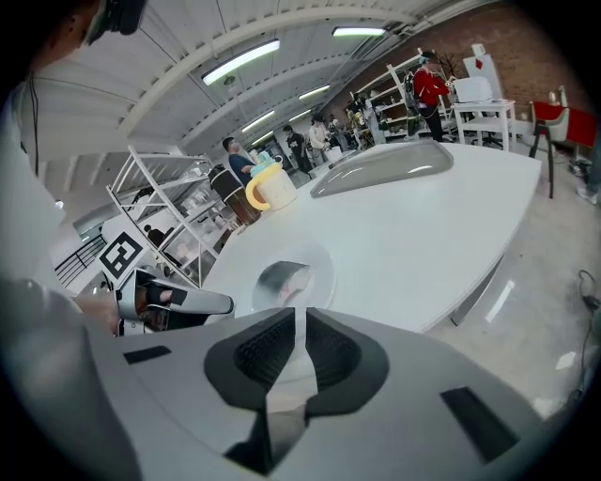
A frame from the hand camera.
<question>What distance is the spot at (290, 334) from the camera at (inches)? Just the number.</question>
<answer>3.8</answer>
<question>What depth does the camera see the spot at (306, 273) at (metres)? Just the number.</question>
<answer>0.169</answer>
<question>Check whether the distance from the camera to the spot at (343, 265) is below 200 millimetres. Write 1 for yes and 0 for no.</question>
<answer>1</answer>
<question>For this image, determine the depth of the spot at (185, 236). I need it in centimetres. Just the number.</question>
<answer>130.3</answer>
